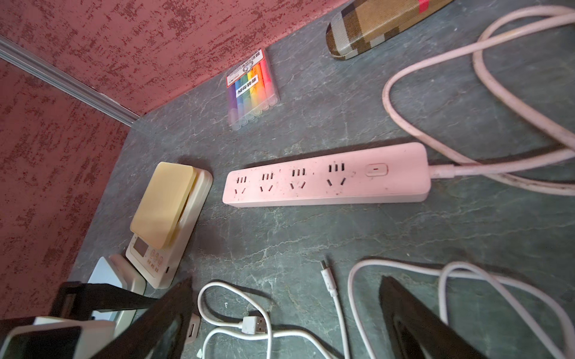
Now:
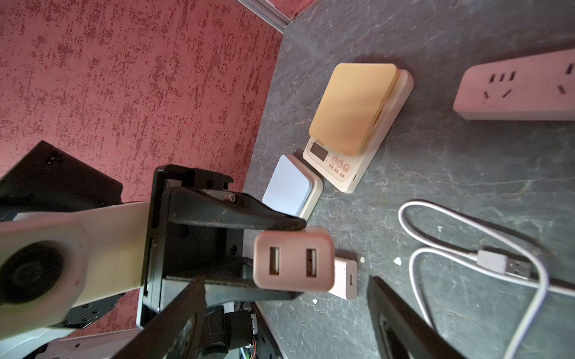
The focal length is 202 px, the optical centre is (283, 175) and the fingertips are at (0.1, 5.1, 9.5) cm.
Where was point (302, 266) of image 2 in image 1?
out of view
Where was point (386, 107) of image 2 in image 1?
[190, 201]
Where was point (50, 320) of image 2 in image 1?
out of view
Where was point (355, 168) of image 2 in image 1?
[166, 260]
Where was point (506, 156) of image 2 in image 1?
[255, 232]
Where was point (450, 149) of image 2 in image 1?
[231, 231]
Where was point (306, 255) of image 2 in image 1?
out of view
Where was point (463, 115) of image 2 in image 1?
[232, 205]
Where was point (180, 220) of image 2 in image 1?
out of view
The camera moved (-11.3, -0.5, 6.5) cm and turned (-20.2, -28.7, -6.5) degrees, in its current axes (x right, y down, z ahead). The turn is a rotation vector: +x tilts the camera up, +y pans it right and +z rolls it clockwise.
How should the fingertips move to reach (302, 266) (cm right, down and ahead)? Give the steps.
Same point in image 1: out of view, so can't triangulate
Depth by eye ≈ 9.5 cm
Right of the camera ≈ 0.9 cm
Down from the camera ≈ 4.0 cm
From the fingertips = (right, down, depth) - fingertips = (0.9, 4.0, 9.5) - (0.1, 5.1, 9.5) = (0.8, -1.1, 0.0) cm
Between the fingers? maybe
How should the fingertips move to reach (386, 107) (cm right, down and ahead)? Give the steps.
Same point in image 1: (190, 201)
Lens distortion: small
Without the rotation = (190, 201) rotated by (20.2, 28.7, 6.5) degrees = (299, 124)
Parallax in x = 299 - 386 = -87 px
Pixels from centre = 299 - 283 = 16 px
Depth = (focal length · move right - pixels from centre · move ahead) / parallax = (202 · (-11.3) - 16 · 6.5) / (-87) = (-2282.6 - 104) / (-87) = -2386.6 / (-87) = 27.4 cm
Right of the camera ≈ 14.0 cm
Down from the camera ≈ -8.7 cm
From the fingertips = (right, down, depth) - fingertips = (14.0, -8.7, 27.4) - (0.1, 5.1, 9.5) = (13.9, -13.8, 17.9) cm
Between the fingers? no
